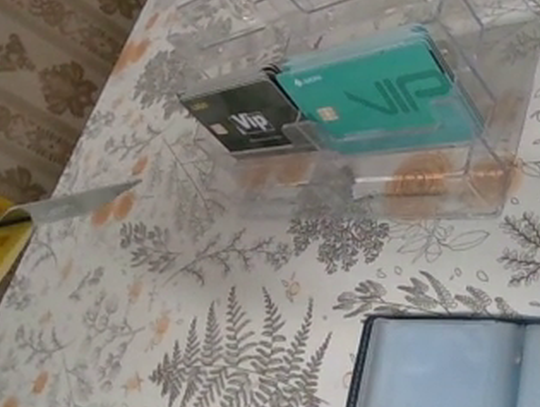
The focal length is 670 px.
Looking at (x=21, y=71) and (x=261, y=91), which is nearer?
(x=261, y=91)

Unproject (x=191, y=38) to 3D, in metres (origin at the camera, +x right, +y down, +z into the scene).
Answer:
(-0.073, -0.154, 0.630)

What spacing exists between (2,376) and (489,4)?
52.5 centimetres

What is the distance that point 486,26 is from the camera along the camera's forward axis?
35.7 cm

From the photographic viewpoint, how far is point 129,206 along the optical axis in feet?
1.909

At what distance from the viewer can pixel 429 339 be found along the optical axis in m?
0.283

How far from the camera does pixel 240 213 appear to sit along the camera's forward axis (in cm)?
45.1

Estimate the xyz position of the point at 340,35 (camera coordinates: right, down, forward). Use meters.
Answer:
(0.048, -0.114, 0.456)

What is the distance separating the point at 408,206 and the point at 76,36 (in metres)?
0.591

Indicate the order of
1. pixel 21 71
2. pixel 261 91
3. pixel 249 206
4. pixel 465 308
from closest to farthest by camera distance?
pixel 465 308 < pixel 261 91 < pixel 249 206 < pixel 21 71

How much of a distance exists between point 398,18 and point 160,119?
0.273 metres

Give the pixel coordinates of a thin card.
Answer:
[74,208]

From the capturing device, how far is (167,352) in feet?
1.454

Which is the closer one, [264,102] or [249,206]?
[264,102]

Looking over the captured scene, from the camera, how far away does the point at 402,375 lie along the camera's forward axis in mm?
285

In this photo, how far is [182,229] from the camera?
0.498 metres

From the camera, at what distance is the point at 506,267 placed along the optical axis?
28.5 centimetres

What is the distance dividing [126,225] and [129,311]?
0.309 ft
